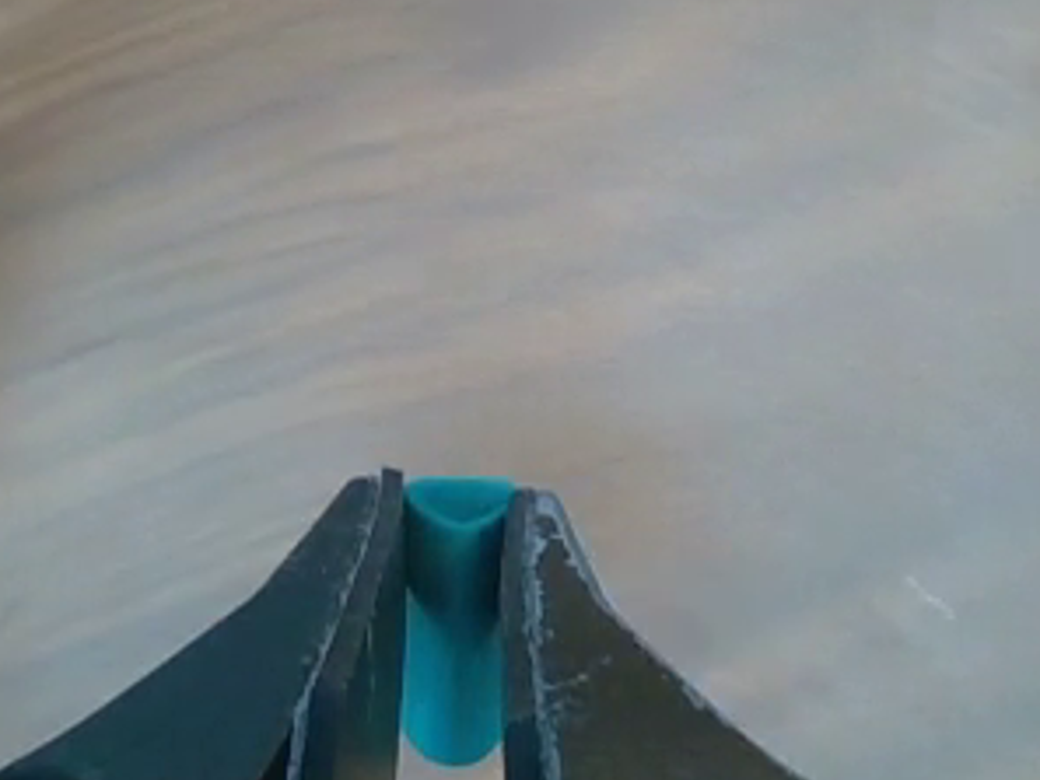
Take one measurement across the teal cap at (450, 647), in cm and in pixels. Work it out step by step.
Physical span ≈ 2.9 cm
Edges: (444, 764), (461, 477)
Apparent span = √((461 - 444)² + (764 - 477)²) = 288 px
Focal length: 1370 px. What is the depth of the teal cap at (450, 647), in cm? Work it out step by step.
Depth = focal length × physical span / apparent span = 1370 × 2.9 / 288 = 13.8 cm
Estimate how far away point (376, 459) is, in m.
0.260
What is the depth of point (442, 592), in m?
0.135
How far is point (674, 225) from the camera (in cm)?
26.0
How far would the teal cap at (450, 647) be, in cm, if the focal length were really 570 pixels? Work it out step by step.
Depth = focal length × physical span / apparent span = 570 × 2.9 / 288 = 5.7 cm
